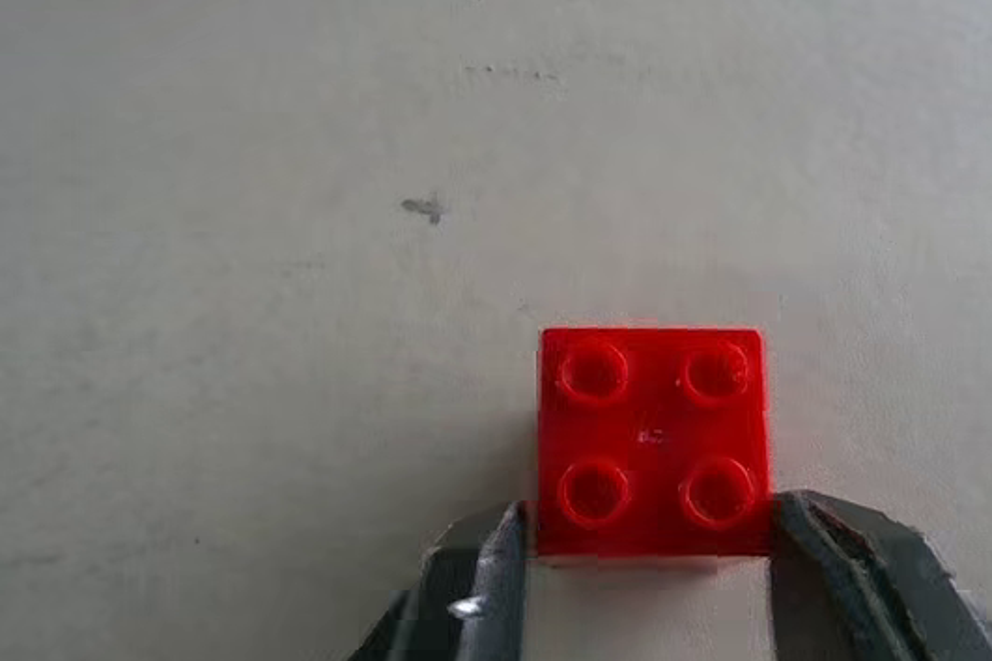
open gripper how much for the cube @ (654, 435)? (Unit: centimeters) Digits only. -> 3.0
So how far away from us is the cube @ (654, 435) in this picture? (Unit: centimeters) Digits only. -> 9.7
